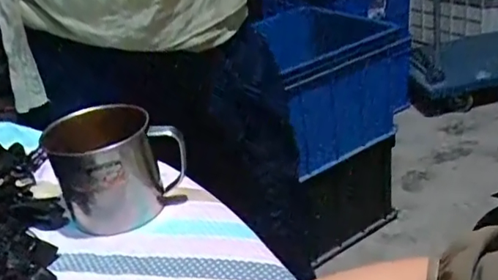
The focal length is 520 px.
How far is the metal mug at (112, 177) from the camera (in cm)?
48.4
